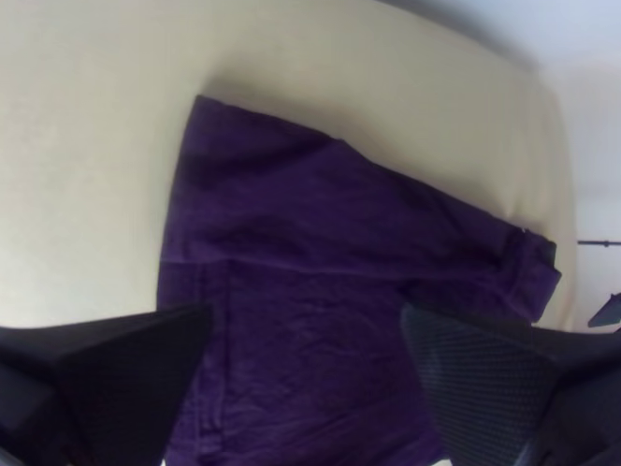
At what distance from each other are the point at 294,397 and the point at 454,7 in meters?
0.780

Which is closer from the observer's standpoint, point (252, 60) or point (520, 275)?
point (252, 60)

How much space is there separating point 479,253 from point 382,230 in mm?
179

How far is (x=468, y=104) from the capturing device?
404mm

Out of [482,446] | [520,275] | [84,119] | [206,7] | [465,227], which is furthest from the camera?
[520,275]

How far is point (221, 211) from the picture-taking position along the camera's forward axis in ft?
0.702

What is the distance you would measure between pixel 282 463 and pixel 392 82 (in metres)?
0.420

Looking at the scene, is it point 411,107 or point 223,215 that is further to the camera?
point 411,107

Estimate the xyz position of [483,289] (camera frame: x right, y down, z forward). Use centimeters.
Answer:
(23.7, 7.8, 39.4)

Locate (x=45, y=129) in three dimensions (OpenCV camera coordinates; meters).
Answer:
(-0.201, -0.078, 0.174)

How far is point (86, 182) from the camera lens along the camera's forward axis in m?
0.193

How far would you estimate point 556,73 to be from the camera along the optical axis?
0.734m

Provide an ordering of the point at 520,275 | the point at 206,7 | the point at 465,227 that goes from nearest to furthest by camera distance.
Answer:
the point at 206,7, the point at 465,227, the point at 520,275

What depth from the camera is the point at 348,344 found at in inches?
11.45

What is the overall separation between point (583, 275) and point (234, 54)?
1076 mm

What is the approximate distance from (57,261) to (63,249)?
0.41 inches

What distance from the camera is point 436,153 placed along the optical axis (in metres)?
0.362

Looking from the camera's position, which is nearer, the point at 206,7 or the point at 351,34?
the point at 206,7

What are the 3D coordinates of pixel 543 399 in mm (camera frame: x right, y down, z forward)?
(44, 31, 43)

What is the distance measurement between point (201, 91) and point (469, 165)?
1.141 ft

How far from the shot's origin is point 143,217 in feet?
0.704

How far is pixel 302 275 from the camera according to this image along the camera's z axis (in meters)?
0.269

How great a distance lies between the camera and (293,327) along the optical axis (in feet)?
0.864
